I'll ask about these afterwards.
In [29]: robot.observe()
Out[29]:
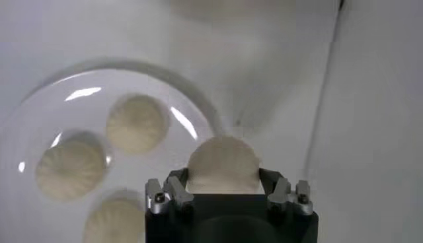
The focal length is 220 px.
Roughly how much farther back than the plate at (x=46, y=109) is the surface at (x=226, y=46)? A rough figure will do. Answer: 8 centimeters
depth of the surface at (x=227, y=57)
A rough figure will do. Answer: 40 centimeters
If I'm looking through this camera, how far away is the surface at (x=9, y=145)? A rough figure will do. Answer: 31 centimeters
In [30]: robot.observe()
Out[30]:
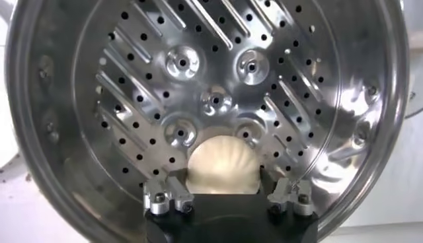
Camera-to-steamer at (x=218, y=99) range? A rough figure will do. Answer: 24 centimeters
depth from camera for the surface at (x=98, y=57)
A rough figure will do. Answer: 21 centimeters
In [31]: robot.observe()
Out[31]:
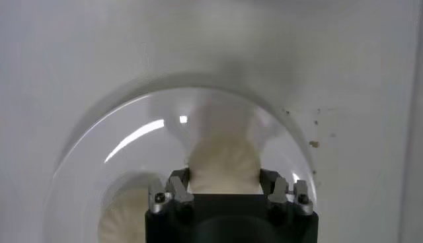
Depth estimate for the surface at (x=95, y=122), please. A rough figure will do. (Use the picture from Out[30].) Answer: 22 centimeters
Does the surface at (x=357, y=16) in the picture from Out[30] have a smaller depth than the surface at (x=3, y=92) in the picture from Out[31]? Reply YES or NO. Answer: YES
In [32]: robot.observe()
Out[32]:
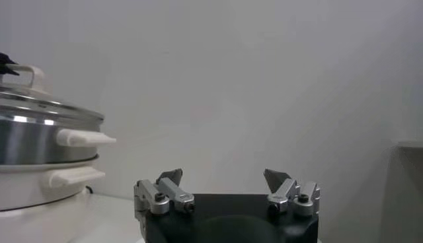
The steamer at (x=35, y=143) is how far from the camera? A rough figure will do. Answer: 28 centimeters
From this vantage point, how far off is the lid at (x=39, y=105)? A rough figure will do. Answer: 28 centimeters
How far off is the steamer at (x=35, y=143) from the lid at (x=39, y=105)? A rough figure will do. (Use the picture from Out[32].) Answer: 5 centimeters
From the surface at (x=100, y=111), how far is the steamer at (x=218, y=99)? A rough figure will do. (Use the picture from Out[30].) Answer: 12 centimeters
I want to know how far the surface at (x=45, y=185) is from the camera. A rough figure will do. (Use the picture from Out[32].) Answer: 30 centimeters
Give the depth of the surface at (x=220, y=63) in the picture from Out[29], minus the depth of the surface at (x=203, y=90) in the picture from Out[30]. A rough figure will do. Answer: 16 centimeters
